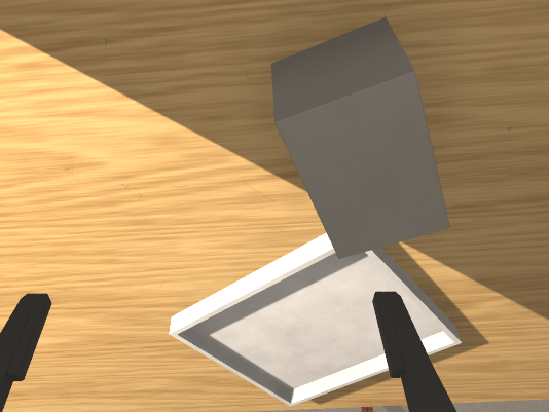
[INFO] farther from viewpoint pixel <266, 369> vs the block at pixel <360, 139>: pixel <266, 369>
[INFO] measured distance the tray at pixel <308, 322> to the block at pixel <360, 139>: 210 mm
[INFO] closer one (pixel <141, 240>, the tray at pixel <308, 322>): pixel <141, 240>
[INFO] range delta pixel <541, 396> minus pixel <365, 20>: 248 mm
